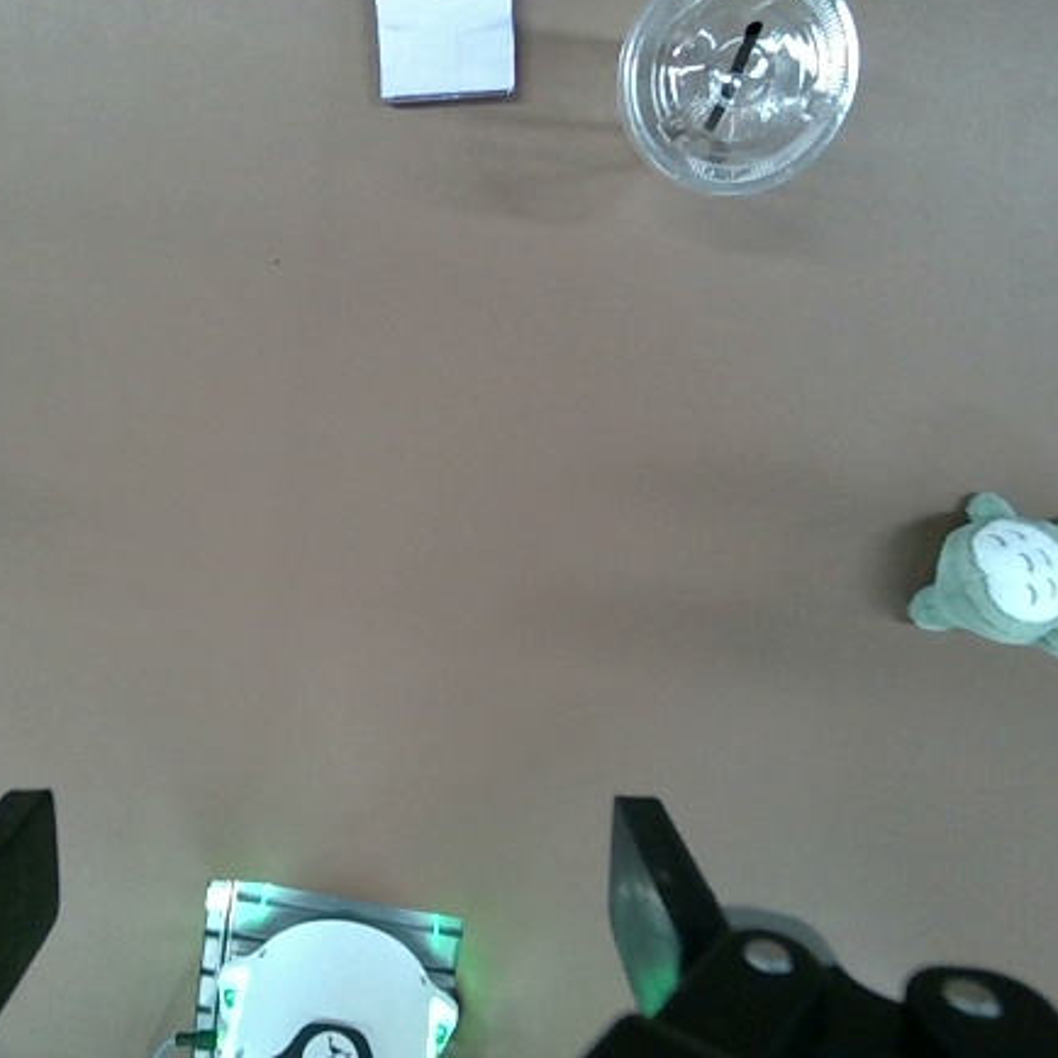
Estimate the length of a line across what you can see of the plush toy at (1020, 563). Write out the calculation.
Actual size ≈ 7.4 cm
Opposite edges: (1002, 642), (1031, 521)
Size in pixels = √((1031 - 1002)² + (642 - 521)²) = 124 px
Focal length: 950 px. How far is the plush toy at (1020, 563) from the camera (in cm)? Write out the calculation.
Distance from the camera = focal length · actual size / size in pixels = 950 · 7.4 / 124 = 56.7 cm
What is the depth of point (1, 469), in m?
0.627
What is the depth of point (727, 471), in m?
0.598
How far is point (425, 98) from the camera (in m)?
0.535
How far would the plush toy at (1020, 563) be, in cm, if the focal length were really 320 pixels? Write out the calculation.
Distance from the camera = focal length · actual size / size in pixels = 320 · 7.4 / 124 = 19.1 cm
